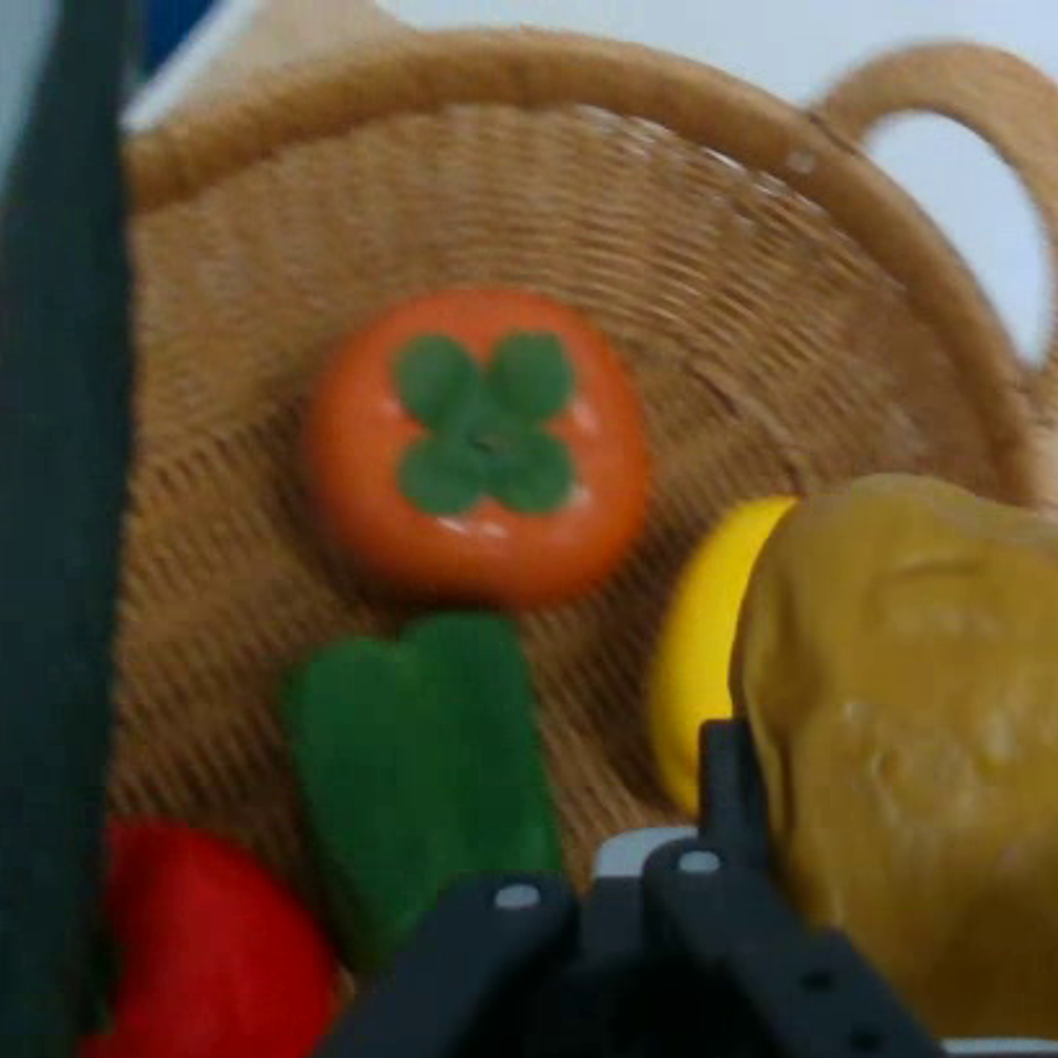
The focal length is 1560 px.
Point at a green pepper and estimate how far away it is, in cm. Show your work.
Pixel: (412, 730)
Edge pixels: (309, 817), (543, 759)
Size in pixels = sqrt((543 - 309)^2 + (817 - 759)^2) = 241 px
Real size ≈ 5.5 cm
Distance = focal length * real size / size in pixels = 1560 * 5.5 / 241 = 35.6 cm
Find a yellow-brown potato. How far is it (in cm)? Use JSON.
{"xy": [948, 660], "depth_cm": 16.8}
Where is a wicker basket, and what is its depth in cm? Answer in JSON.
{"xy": [803, 329], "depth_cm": 46.4}
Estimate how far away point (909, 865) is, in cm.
16.1
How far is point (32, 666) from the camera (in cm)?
33.5
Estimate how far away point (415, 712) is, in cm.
37.0
